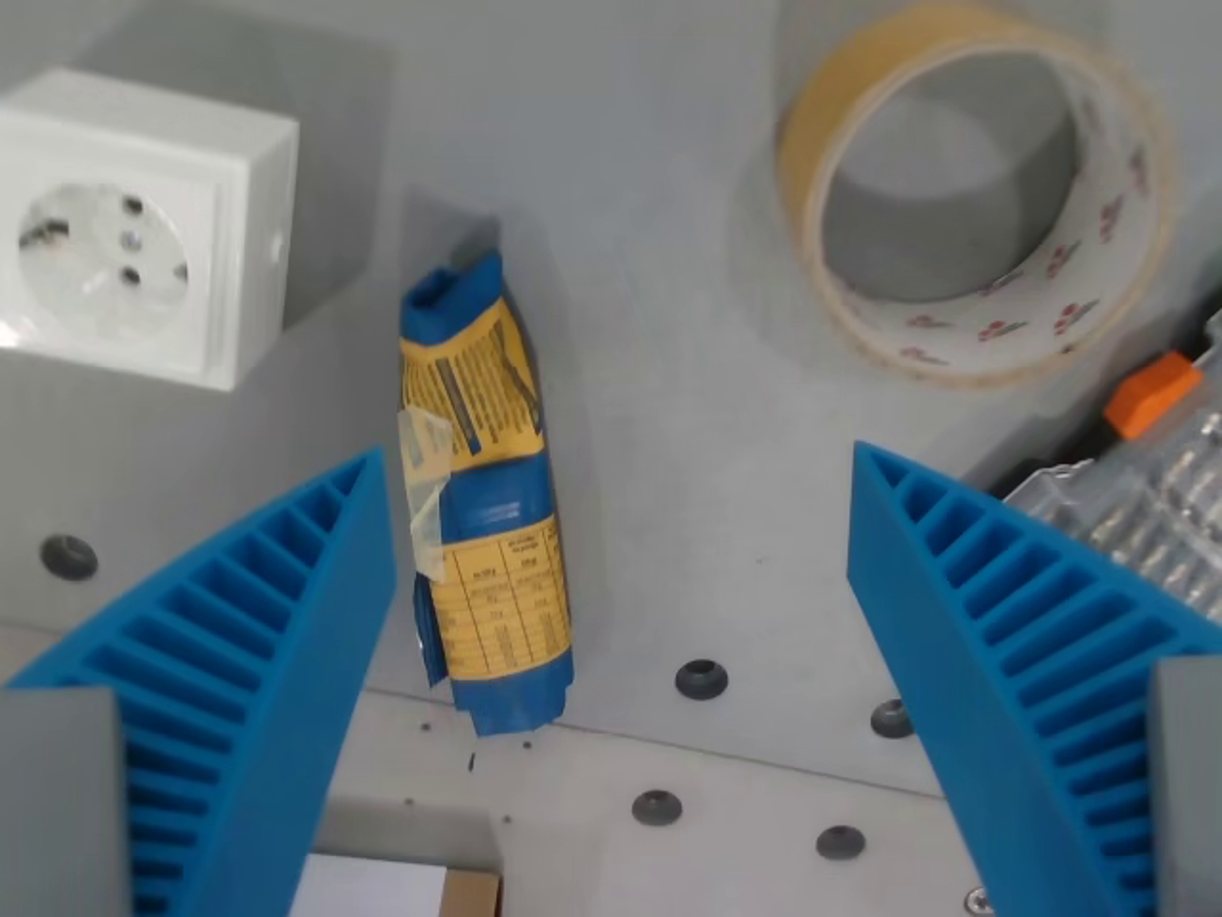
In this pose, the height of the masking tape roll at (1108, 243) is 5.0cm.
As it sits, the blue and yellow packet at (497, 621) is 3.6cm tall.
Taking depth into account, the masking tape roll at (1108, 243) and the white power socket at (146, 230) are 23.8cm apart.
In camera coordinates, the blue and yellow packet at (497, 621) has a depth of 34.9cm.
